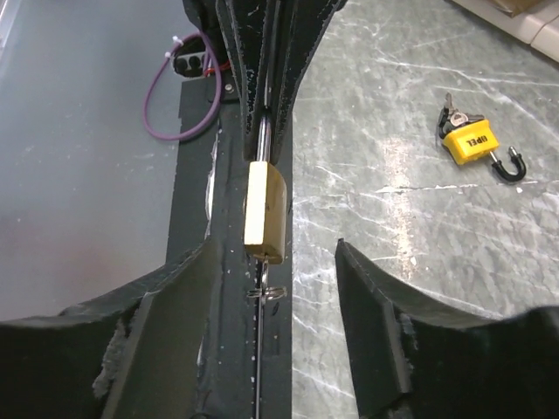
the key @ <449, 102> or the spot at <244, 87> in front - the spot at <244, 87>
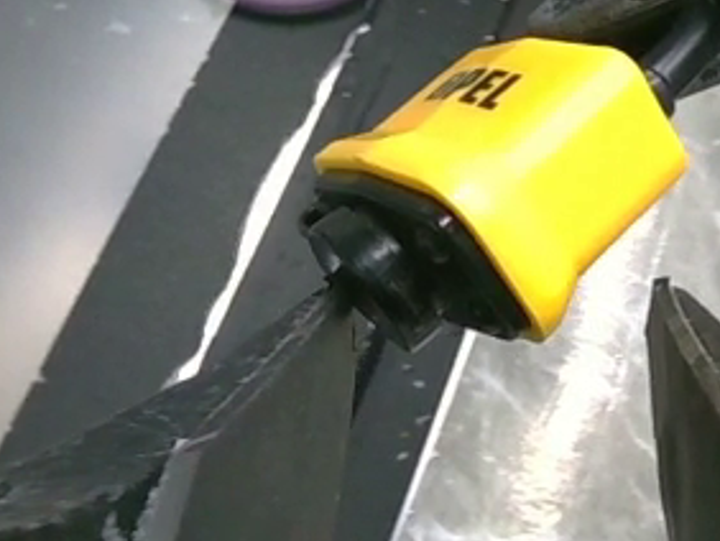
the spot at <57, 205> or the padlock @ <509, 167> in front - the padlock @ <509, 167>
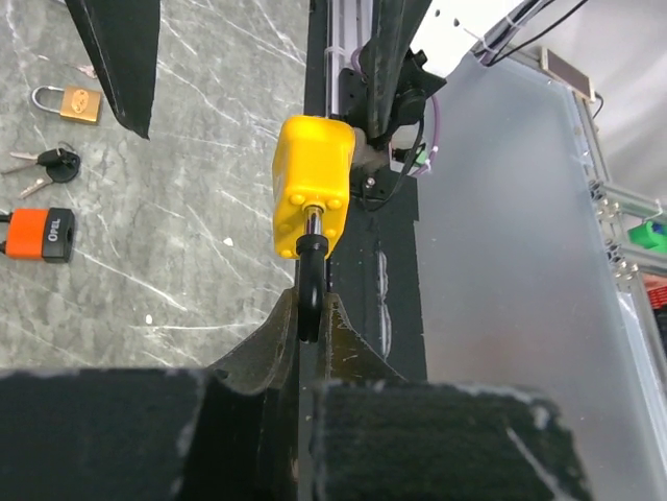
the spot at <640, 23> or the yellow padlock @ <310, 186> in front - the yellow padlock @ <310, 186>
